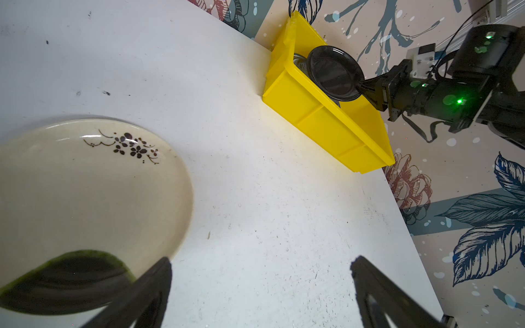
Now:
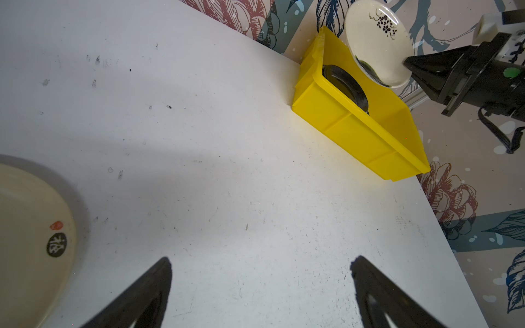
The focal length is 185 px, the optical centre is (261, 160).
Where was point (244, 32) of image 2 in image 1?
[209, 10]
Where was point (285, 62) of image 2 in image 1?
[255, 47]
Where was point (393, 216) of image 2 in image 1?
[361, 208]
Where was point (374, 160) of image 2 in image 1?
[344, 153]
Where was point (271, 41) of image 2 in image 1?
[240, 23]
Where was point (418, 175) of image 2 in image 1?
[384, 167]
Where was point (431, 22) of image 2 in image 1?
[398, 16]
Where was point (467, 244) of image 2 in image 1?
[423, 228]
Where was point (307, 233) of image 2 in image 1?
[278, 234]
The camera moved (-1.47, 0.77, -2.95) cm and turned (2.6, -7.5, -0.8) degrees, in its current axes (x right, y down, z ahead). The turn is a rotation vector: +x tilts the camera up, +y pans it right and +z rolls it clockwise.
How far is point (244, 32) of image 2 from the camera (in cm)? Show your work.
Same point in image 1: (209, 10)
Lens distortion: small, but non-square pixels can throw off triangulation
Depth ≈ 45.9 cm
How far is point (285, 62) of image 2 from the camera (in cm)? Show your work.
Same point in image 1: (255, 47)
Lens distortion: small, but non-square pixels can throw off triangulation
Depth ≈ 49.8 cm
